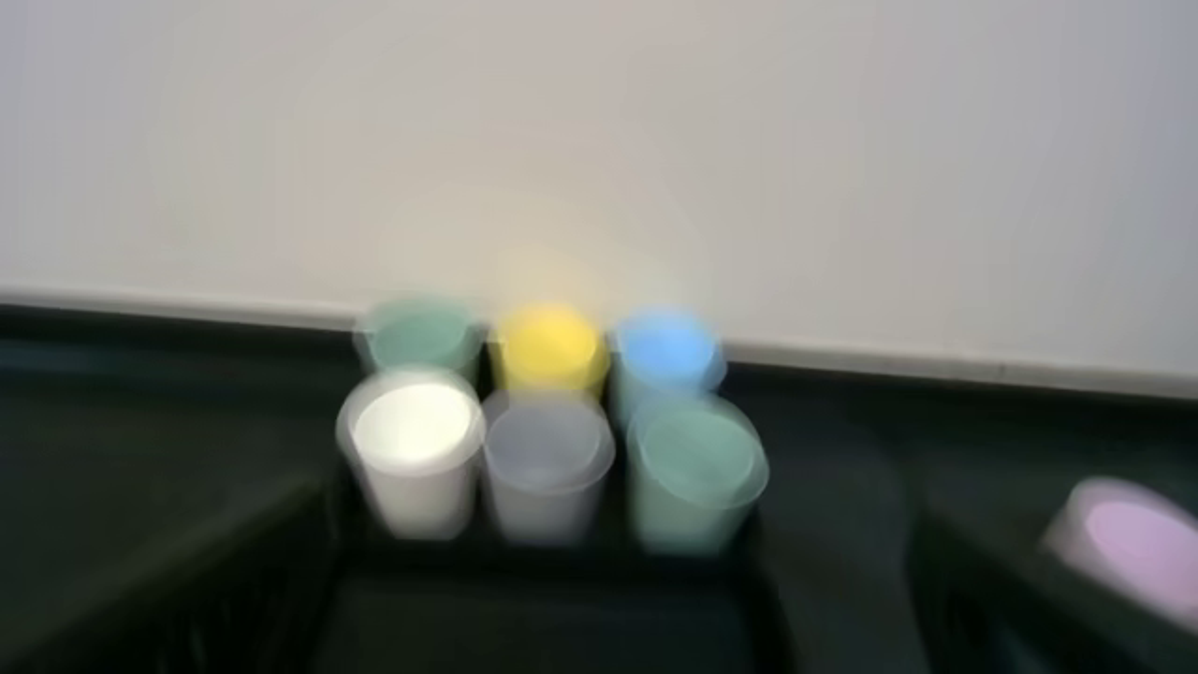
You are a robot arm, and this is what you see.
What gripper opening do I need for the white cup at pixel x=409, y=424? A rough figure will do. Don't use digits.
Seventy-four millimetres
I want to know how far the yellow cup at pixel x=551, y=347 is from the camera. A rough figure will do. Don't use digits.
Four hundred twenty-two millimetres
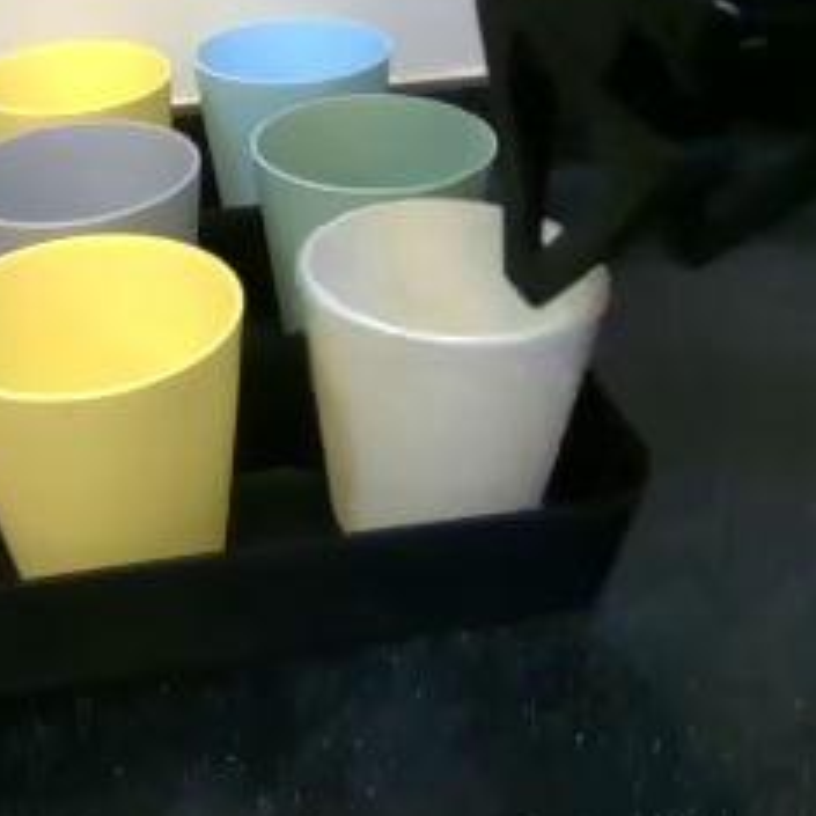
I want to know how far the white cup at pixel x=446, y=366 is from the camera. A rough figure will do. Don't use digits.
Two hundred fifty millimetres
